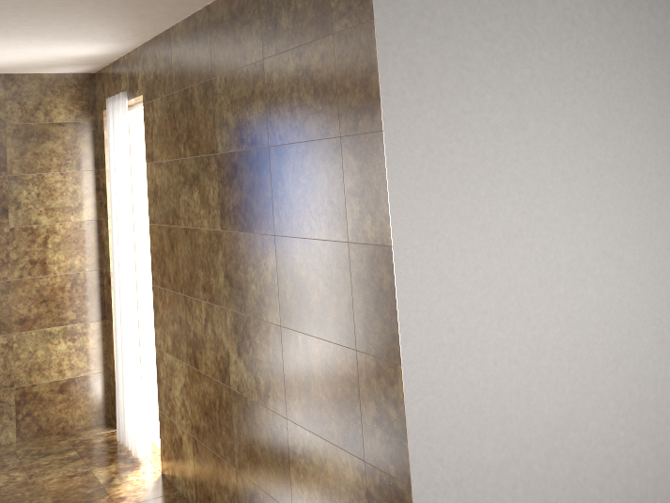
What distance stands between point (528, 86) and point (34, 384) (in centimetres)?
428

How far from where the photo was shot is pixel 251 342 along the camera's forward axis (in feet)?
11.9

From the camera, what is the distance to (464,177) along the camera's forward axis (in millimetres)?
2692

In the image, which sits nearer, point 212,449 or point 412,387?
point 412,387

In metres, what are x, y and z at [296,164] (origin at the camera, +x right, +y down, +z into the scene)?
(-0.15, -0.33, 3.08)

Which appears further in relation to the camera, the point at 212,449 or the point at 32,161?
the point at 32,161

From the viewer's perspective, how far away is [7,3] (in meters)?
3.37

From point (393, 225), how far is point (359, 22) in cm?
66

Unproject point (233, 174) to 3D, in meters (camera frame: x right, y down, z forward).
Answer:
(-0.45, -0.34, 3.63)

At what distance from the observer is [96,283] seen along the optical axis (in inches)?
233

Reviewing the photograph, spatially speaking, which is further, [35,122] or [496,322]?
[35,122]

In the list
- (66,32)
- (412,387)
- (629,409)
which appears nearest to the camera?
(412,387)

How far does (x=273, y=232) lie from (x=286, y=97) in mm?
562

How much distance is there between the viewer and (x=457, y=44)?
8.71 feet

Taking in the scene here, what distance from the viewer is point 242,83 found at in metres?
3.44

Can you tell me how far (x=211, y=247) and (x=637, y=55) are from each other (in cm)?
209

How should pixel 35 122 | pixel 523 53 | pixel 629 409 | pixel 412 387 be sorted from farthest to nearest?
pixel 35 122 > pixel 629 409 > pixel 523 53 > pixel 412 387

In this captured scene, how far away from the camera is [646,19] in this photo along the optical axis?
10.2ft

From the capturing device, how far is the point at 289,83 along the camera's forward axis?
10.0ft

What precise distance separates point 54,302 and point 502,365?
3.90 m

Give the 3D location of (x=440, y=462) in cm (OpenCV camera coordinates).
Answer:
(32, 63, 269)

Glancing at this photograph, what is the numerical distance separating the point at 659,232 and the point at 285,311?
145 cm

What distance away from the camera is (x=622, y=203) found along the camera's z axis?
3.05 m
